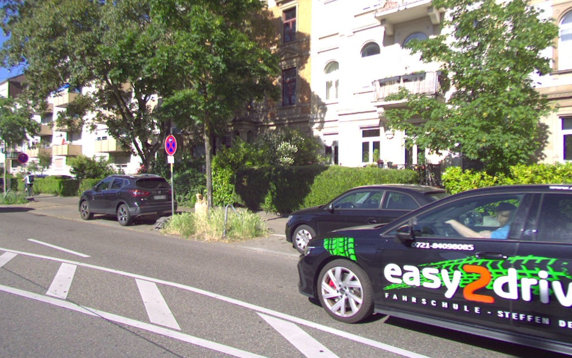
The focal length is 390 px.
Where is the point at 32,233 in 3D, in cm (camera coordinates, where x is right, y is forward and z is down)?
(-695, 1046, 144)

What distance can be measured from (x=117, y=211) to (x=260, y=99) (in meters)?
5.84

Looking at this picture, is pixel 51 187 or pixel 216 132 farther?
pixel 51 187

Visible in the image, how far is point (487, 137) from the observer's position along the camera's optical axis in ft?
34.3

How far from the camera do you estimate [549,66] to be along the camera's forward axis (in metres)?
12.6

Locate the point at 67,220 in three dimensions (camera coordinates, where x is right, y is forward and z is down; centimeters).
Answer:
(-830, 1453, 152)

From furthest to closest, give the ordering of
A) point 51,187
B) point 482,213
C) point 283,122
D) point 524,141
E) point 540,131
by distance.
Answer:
1. point 51,187
2. point 283,122
3. point 540,131
4. point 524,141
5. point 482,213

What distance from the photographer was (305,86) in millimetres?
23102

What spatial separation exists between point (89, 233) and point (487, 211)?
10.6 meters

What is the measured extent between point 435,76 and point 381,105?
2422mm

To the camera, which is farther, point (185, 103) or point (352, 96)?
point (352, 96)

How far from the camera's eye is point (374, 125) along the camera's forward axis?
18798mm

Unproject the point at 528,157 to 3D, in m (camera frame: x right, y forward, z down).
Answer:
(6.94, 11.59, -0.61)

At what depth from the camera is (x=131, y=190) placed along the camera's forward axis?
12109 mm

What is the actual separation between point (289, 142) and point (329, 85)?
4.85 meters

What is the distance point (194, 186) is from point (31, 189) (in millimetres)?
15729

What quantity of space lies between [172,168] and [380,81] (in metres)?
10.2

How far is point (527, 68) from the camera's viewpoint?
11.4m

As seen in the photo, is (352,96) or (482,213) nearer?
(482,213)

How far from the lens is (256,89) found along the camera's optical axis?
10.9 meters

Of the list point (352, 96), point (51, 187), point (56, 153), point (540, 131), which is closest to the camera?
point (540, 131)

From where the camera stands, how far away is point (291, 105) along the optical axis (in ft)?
79.2

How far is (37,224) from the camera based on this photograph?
42.4 feet
